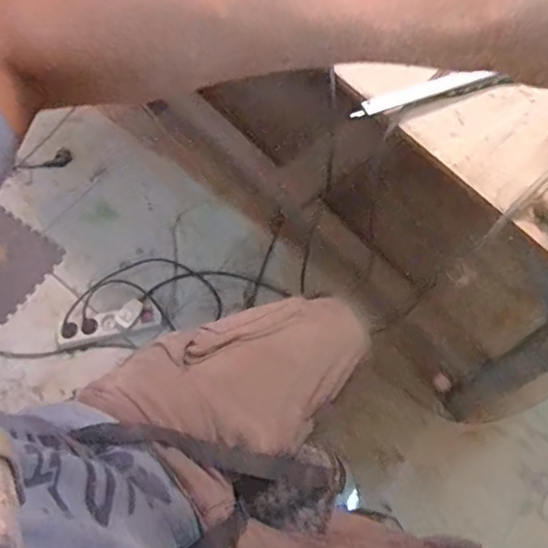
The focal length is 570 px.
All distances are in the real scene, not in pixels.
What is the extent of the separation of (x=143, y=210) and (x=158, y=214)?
3.5cm

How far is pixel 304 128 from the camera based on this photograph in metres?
1.290

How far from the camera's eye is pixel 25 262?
51.29 inches

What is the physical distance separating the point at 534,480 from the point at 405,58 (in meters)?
1.027

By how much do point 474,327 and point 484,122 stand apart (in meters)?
0.580

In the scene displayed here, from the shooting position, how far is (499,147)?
23.38 inches

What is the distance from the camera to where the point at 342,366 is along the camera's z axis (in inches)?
28.38

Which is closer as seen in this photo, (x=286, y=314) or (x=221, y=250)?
(x=286, y=314)

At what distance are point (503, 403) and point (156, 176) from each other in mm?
915

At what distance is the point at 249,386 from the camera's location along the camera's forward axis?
0.634m

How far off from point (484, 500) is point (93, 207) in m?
1.068

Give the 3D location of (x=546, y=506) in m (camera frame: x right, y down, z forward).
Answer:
(0.503, 0.428, 1.043)

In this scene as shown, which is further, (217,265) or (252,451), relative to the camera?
(217,265)

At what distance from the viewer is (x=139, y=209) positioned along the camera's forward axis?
134.0cm

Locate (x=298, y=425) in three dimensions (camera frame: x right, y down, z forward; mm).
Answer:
(30, 185, 690)

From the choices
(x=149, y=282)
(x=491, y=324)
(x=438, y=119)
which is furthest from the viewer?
(x=149, y=282)

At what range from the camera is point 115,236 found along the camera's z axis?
1326mm

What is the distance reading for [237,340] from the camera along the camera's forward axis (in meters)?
0.665

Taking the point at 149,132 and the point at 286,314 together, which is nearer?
the point at 286,314

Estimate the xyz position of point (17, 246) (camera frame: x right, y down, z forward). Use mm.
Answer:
(-596, -63, 1317)

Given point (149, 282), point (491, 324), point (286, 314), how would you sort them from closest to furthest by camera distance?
1. point (286, 314)
2. point (491, 324)
3. point (149, 282)

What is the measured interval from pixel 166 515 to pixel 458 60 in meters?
0.432

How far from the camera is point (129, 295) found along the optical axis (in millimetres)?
1268
